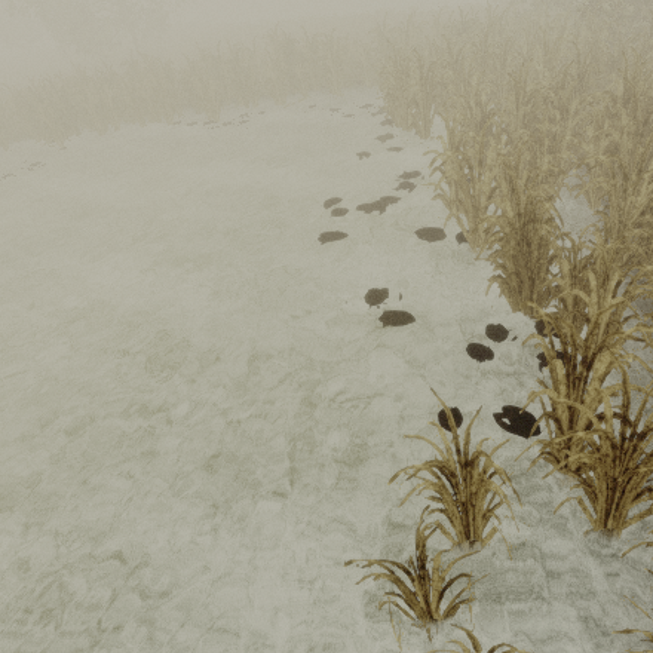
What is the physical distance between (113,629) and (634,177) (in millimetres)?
7154

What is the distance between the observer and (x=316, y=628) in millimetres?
3880

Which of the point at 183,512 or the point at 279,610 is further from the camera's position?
the point at 183,512

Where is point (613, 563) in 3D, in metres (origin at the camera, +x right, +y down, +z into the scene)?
(2.33, 1.93, 3.74)

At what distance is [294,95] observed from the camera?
18.7 metres

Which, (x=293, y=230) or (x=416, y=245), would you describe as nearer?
(x=416, y=245)

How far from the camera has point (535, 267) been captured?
573 cm

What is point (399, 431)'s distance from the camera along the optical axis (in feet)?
17.7

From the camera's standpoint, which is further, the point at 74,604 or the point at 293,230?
the point at 293,230

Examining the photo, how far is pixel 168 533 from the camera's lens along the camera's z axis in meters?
4.83

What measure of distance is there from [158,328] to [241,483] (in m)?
3.69

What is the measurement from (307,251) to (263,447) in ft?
15.1

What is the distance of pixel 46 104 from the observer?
16.9 meters

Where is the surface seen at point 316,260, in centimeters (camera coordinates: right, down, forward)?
(-18, -118, 883)

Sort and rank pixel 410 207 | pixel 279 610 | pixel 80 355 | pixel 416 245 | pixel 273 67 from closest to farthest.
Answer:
pixel 279 610 → pixel 80 355 → pixel 416 245 → pixel 410 207 → pixel 273 67

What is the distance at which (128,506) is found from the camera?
517 cm

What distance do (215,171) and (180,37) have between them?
32884 mm

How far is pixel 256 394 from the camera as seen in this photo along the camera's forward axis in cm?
629

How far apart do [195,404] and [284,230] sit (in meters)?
4.86

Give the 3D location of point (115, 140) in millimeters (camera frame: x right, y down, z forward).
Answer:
(-7635, -6649, 17620)

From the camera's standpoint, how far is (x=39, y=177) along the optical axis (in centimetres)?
1550

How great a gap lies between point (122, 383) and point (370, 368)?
11.9ft

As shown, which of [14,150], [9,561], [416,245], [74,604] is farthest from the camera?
[14,150]
